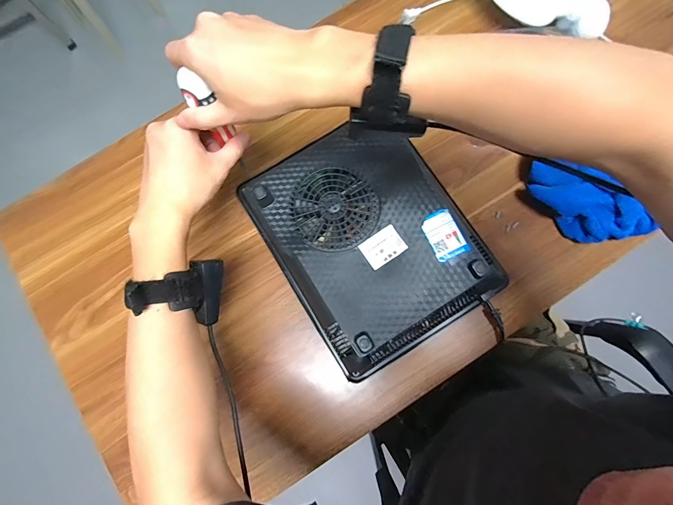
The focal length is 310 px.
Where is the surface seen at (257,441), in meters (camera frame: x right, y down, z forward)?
(-0.109, 0.263, 0.438)

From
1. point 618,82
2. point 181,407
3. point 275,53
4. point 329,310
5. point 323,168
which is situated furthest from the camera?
point 323,168

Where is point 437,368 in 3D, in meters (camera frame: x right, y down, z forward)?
(0.146, 0.168, 0.452)

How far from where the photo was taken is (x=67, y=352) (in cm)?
48.2

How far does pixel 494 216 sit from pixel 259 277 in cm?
37.2

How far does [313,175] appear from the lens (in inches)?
18.08

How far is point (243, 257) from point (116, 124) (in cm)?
187.0

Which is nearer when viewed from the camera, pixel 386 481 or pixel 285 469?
pixel 285 469

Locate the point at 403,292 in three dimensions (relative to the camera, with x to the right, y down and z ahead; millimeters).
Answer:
(90, 54, 418)

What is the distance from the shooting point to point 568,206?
1.490 ft

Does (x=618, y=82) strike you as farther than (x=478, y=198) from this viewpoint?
No

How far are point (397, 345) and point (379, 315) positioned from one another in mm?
72

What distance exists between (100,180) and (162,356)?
416 mm

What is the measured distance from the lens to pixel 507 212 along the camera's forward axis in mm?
485

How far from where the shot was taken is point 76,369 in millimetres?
482

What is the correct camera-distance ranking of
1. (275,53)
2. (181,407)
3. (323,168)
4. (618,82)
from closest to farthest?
(618,82)
(275,53)
(181,407)
(323,168)

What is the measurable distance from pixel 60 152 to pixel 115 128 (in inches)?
13.63

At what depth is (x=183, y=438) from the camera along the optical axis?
25.7cm

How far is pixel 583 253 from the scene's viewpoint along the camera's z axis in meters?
0.476

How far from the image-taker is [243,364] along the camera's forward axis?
1.505ft

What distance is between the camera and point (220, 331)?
0.464 meters

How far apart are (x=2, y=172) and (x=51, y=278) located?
6.427 feet

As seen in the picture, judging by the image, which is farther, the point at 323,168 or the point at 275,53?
the point at 323,168
